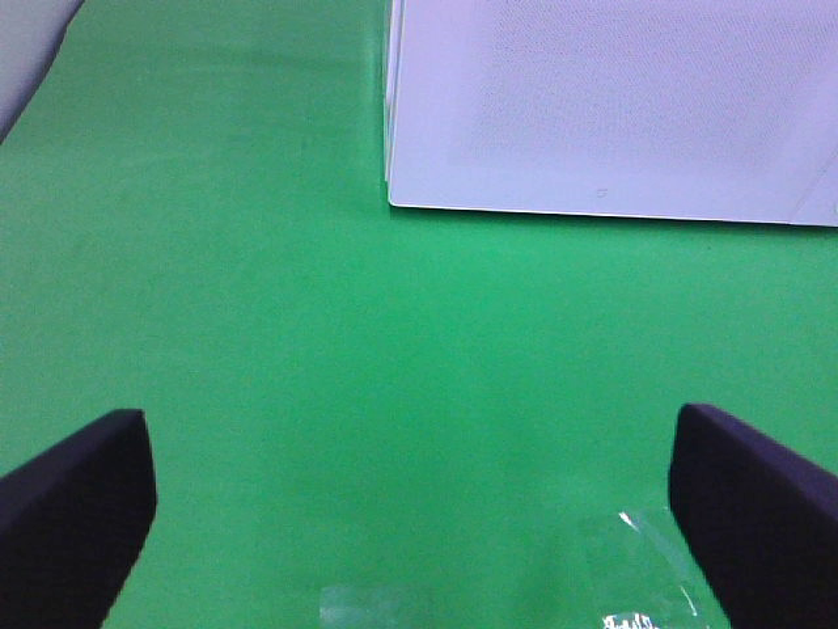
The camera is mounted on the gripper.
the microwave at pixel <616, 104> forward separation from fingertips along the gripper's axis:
36.2 cm.
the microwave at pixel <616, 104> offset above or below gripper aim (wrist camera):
3.0 cm up.
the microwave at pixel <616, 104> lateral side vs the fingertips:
Right.
